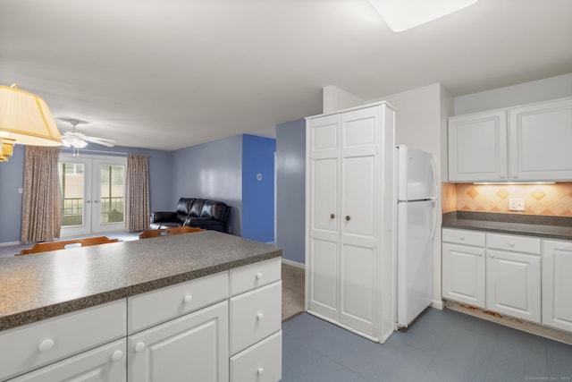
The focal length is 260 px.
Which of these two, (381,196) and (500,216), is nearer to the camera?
(381,196)

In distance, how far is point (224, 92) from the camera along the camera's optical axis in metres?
3.23

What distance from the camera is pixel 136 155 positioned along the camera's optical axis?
24.4 feet

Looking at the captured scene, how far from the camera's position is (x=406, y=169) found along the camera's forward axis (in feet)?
7.72

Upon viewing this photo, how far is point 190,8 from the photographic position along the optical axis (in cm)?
171

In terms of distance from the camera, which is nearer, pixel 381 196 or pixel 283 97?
pixel 381 196

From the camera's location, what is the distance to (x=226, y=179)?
6211 mm

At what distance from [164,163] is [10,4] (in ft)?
22.2

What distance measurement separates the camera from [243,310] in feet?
4.64

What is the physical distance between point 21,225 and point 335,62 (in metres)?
7.41

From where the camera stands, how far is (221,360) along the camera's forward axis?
133 cm

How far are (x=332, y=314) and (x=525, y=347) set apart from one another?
5.13ft

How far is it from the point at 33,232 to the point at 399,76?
779cm

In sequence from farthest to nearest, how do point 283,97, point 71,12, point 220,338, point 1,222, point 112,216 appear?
1. point 112,216
2. point 1,222
3. point 283,97
4. point 71,12
5. point 220,338

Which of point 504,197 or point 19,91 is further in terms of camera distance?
point 504,197

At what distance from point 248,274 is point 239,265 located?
98mm

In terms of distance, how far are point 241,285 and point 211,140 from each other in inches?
226

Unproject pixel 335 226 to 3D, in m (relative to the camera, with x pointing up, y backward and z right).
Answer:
(-0.34, -2.51, 0.47)

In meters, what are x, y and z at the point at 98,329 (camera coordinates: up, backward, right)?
(-0.51, -0.96, -0.68)

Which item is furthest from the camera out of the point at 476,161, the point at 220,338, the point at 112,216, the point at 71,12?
the point at 112,216

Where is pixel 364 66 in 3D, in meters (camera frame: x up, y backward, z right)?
(1.17, -2.48, 0.74)

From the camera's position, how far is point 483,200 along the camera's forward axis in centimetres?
314

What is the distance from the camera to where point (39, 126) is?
1106 mm
